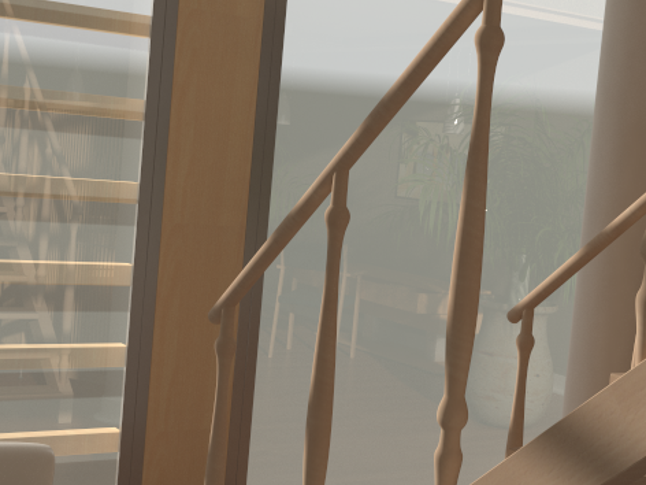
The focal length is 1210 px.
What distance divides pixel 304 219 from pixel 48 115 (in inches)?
78.8

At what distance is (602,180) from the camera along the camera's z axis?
11.2 feet

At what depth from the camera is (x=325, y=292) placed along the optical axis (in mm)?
2437

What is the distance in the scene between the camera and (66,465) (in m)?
4.45

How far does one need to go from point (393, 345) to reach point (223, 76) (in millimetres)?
1403

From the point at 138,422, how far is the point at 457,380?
2.71 m

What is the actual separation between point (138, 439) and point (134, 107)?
4.08 feet

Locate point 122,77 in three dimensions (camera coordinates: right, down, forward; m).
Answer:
(-0.72, -0.60, 4.41)

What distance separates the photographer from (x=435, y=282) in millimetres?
5298

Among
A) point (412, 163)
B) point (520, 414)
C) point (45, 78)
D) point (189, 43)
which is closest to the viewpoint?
point (520, 414)

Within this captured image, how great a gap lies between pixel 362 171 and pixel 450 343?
117 inches

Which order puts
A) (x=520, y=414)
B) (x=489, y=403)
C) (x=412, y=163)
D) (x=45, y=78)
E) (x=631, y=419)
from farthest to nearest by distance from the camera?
(x=489, y=403) > (x=412, y=163) > (x=45, y=78) > (x=520, y=414) > (x=631, y=419)

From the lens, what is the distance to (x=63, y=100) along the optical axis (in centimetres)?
430

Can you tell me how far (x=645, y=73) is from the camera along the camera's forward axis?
11.0ft

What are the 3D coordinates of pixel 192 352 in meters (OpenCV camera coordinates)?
(-0.50, 0.42, 4.68)

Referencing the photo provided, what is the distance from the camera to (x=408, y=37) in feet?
16.7

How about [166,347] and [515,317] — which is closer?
[515,317]

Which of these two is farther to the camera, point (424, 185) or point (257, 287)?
point (424, 185)

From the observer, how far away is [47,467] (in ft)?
9.30

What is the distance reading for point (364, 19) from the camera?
4.95m

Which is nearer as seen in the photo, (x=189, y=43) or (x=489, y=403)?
(x=189, y=43)

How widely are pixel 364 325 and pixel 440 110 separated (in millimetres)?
976

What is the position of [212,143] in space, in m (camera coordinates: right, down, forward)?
(-0.42, -0.38, 4.63)
